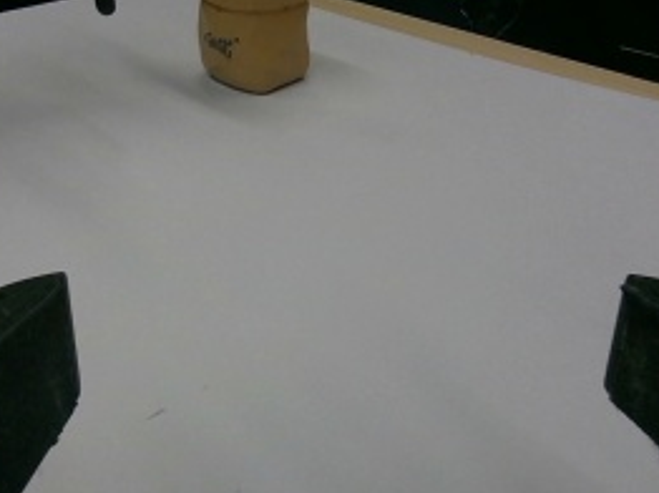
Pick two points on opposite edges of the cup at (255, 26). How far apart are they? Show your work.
Actual size ≈ 7.5 cm
Endpoints: (199, 26), (305, 26)
Size in the image = 305 - 199 = 106 px
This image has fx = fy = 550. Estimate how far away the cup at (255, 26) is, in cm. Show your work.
Distance from the camera = focal length × actual size / size in the image = 550 × 7.5 / 106 = 38.9 cm
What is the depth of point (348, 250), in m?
0.26
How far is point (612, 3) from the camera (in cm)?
160.2
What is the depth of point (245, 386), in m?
0.20
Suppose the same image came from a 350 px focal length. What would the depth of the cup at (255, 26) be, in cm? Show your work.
Distance from the camera = focal length × actual size / size in the image = 350 × 7.5 / 106 = 24.8 cm
